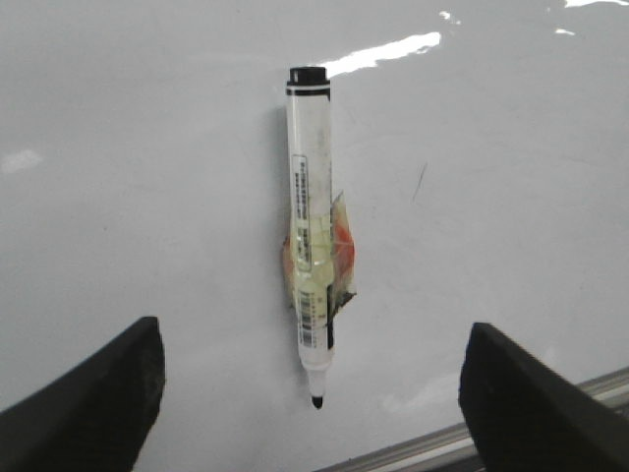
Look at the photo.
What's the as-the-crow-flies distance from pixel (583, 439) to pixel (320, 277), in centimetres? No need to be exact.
Around 12 cm, point to point.

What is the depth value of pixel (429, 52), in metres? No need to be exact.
The depth is 0.19 m.

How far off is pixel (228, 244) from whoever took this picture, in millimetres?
Estimated at 197 mm.

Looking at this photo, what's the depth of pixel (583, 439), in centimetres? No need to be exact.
Roughly 7 cm.

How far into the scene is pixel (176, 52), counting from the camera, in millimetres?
176 mm.

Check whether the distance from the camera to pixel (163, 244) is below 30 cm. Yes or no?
yes

